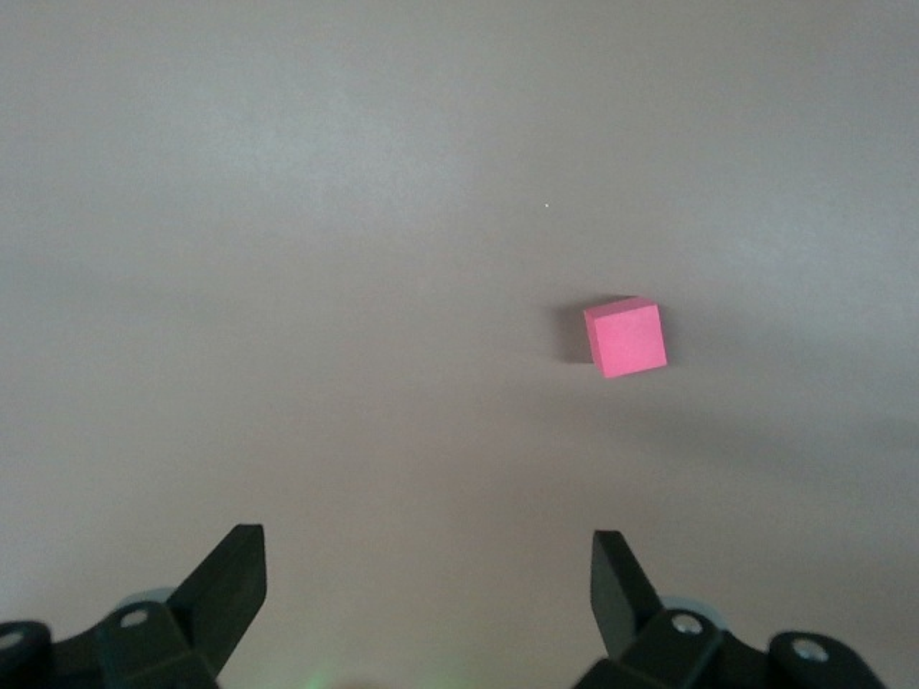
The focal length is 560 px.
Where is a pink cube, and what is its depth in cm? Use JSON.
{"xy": [623, 329], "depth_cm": 51.8}
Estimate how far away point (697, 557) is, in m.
0.63
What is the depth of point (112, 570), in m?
0.68
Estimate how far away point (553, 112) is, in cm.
53.5
